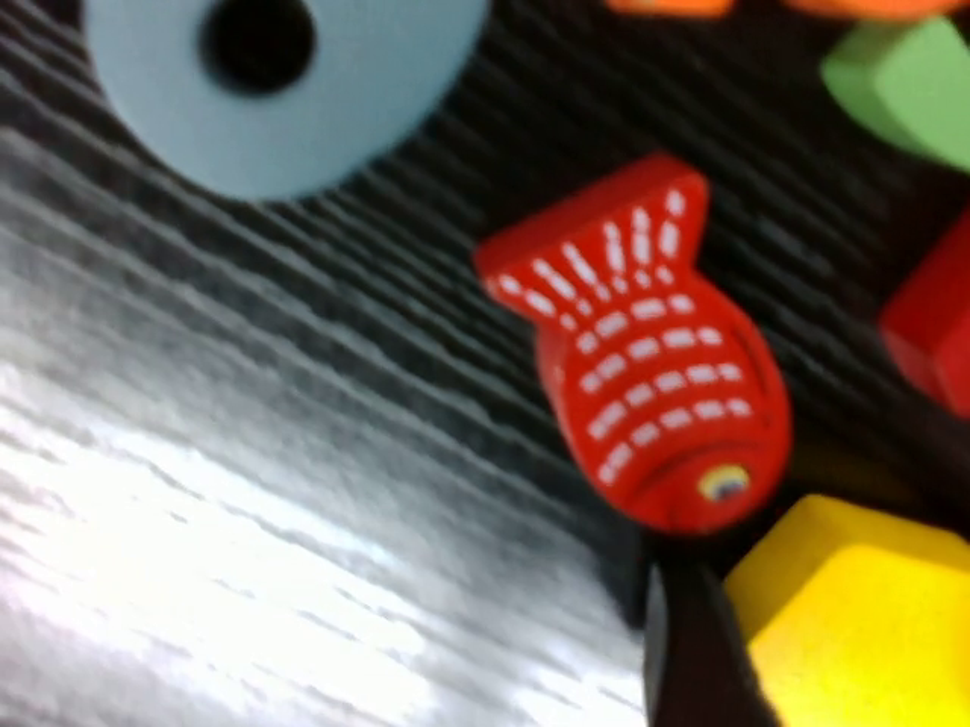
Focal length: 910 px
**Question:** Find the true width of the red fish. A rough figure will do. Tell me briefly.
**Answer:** Best guess: 2 cm.

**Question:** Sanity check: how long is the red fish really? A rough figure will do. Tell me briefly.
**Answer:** About 4 cm.

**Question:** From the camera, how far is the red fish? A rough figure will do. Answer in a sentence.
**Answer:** It's roughly 9 cm from the lens.

